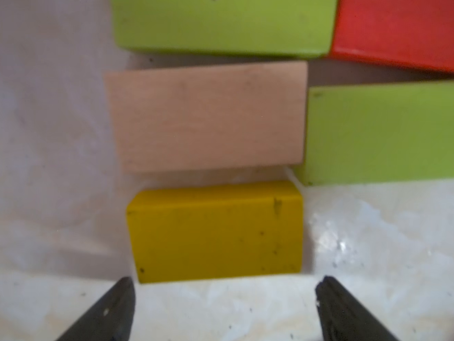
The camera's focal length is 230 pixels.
How far to the side of the end effector does the yellow block lie? Tell me briefly.
My estimate is 4 mm to the left.

Depth reading at the yellow block? Tell me briefly.
That's 82 mm.

In the wrist-mounted camera's frame, is an up or a down shift needed to point at the yellow block? Tell me briefly.
Camera frame says up.

